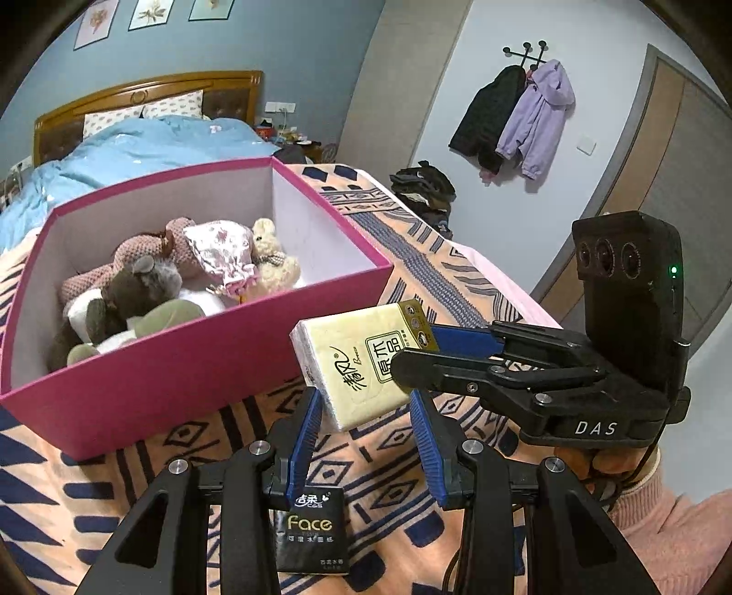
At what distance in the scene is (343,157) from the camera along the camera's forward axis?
2205 mm

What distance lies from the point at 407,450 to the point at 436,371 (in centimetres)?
12.9

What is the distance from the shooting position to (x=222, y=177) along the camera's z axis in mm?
272

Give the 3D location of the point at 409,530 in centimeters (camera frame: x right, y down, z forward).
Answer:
(3.1, 15.7, 17.0)

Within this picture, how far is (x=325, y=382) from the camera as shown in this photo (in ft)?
0.38

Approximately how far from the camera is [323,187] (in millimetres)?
511

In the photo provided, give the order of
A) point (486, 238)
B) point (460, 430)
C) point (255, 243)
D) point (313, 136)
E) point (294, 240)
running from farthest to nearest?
point (313, 136) → point (486, 238) → point (294, 240) → point (255, 243) → point (460, 430)

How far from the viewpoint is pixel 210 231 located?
0.23m

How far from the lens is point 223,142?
1018 mm

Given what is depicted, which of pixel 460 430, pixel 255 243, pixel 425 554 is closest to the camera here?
pixel 460 430

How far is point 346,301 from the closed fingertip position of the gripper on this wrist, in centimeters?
8.5

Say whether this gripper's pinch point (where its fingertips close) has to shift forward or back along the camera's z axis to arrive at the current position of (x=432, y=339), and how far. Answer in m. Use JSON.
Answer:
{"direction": "forward", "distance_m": 0.026}

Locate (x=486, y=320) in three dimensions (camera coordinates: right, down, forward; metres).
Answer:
(0.166, -0.003, 0.374)

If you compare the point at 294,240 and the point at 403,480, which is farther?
the point at 294,240

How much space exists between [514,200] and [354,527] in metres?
1.61

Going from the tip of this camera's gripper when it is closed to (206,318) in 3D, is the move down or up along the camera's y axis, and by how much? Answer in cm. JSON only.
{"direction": "up", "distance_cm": 3.7}

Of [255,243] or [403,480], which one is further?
[255,243]

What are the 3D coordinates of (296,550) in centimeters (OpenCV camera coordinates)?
(-4.5, 14.1, 12.9)

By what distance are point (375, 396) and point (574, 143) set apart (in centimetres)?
156.2

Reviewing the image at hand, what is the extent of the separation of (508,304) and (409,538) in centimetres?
36.9

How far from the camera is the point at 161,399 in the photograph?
14.0 cm

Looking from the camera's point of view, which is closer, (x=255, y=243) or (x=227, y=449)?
(x=227, y=449)

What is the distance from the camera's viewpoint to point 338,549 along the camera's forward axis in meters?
0.14

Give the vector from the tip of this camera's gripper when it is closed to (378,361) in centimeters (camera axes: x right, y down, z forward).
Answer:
(0.5, -1.6, 0.2)

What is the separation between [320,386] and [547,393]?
0.10 meters

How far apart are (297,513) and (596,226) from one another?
252mm

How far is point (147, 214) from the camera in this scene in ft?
0.77
